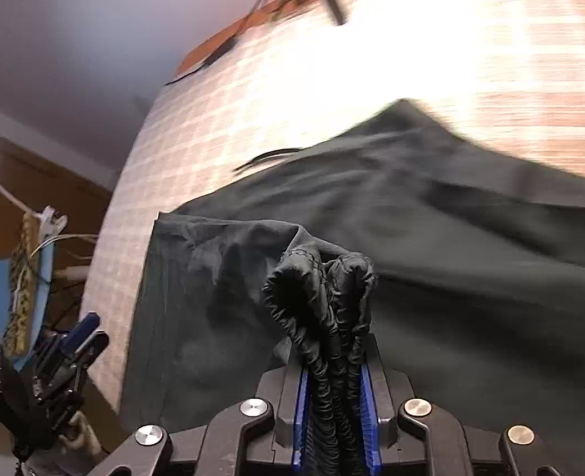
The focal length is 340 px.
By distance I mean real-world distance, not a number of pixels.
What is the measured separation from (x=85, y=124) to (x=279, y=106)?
1.228m

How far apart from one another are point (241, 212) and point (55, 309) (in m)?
1.080

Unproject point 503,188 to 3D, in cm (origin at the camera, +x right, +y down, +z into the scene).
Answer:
(10.1, -2.5, 14.3)

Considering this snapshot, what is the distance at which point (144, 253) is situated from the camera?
38.7 cm

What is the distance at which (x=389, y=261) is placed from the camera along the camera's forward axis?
0.563 ft

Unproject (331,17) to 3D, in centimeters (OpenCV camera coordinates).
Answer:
(3.6, -23.9, 31.6)

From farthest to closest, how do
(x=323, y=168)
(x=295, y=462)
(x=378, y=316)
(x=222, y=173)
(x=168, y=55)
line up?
(x=168, y=55)
(x=222, y=173)
(x=323, y=168)
(x=378, y=316)
(x=295, y=462)

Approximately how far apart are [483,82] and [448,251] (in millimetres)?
128

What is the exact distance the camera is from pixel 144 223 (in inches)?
16.44

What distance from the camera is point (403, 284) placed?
164 millimetres

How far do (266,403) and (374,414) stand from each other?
0.027m

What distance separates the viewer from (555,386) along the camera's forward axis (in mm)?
105

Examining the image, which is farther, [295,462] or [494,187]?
[494,187]

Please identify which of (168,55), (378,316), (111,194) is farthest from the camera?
(111,194)

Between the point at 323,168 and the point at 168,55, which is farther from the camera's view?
the point at 168,55

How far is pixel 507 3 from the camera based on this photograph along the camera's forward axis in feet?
0.639

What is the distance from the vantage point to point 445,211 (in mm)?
162

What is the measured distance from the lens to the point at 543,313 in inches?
4.48

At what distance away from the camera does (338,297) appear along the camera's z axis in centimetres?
10.2

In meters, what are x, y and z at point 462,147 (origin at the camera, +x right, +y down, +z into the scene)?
(0.094, -0.052, 0.171)

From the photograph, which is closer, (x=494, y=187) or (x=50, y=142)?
(x=494, y=187)

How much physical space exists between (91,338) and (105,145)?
133.6 centimetres

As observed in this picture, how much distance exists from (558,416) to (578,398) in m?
0.012
